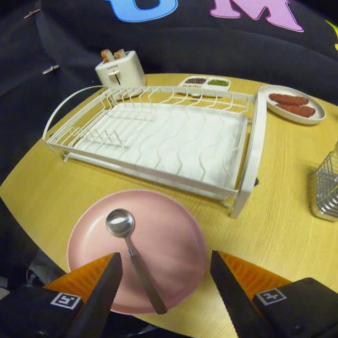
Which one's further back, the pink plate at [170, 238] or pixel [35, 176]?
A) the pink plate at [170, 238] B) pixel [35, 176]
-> B
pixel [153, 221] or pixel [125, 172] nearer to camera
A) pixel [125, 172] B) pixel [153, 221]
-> B
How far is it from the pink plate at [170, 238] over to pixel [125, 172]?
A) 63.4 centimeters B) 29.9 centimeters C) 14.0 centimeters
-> C
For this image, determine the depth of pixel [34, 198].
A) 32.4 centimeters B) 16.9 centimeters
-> A
